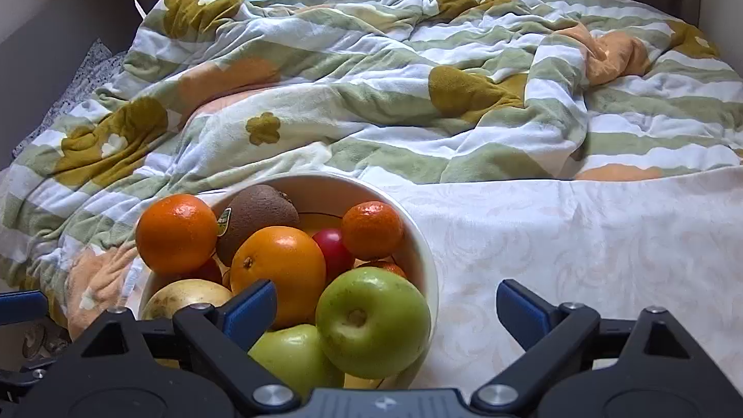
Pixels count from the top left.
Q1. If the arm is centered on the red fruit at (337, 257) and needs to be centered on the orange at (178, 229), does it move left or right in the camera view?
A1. Left.

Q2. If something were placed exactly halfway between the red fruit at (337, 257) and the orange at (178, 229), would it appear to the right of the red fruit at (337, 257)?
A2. No.

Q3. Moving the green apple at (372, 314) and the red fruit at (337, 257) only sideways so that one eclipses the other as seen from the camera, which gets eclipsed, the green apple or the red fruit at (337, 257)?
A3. The red fruit.

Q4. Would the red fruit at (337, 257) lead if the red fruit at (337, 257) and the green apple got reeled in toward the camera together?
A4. No.

